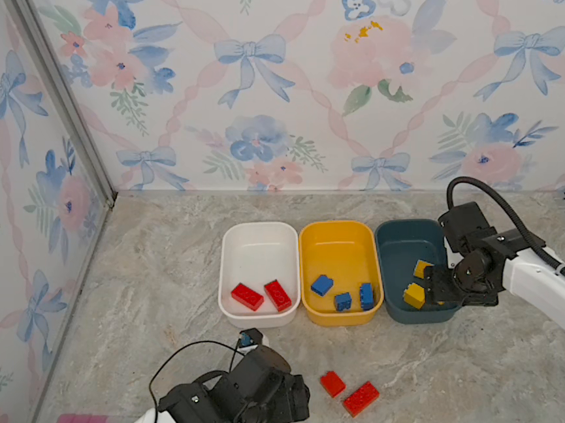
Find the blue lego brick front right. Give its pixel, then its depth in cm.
(324, 283), 104.9 cm
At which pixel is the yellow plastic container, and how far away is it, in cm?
(341, 273), 106.2 cm
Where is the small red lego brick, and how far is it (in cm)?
(334, 385), 91.3 cm
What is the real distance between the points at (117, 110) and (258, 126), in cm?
31.1
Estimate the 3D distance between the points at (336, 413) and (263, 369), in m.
0.333
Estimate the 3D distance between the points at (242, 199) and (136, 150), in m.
0.277
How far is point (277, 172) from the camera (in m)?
1.217
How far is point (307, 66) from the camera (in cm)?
100.6
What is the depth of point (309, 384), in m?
0.919
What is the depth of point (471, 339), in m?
0.979
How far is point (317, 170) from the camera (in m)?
1.216
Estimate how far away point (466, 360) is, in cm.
95.2
